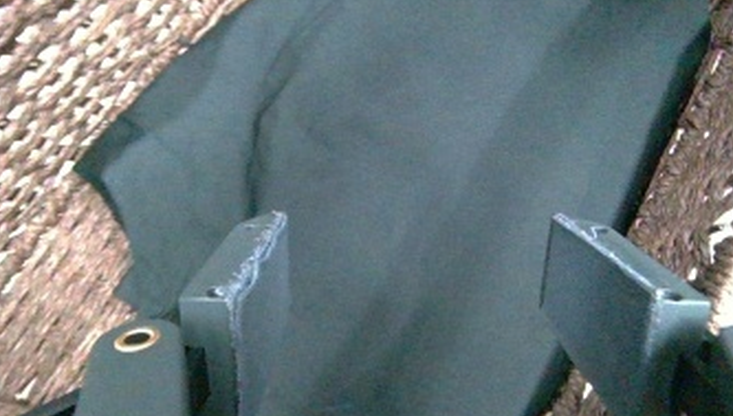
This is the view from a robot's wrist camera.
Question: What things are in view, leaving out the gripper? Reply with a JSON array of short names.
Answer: ["cloth", "woven surface"]

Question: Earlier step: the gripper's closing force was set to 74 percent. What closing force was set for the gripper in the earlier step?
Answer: The closing force was set to 74 percent.

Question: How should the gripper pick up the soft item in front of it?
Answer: Pinch a fold and lift gently.

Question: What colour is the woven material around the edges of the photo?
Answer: The woven material is brown, with paler patches.

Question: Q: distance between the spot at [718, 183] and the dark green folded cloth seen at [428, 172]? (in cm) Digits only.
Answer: 10.8

